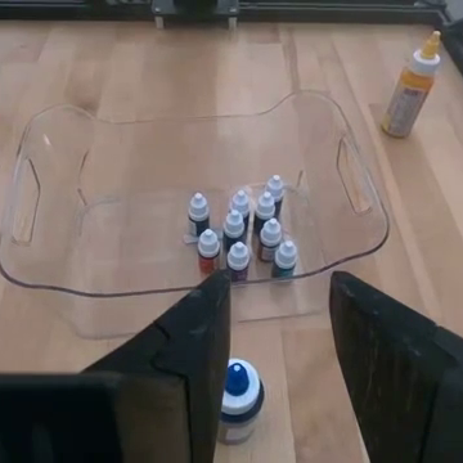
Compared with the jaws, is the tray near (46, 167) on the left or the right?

left

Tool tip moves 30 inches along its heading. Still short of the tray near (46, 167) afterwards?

nope

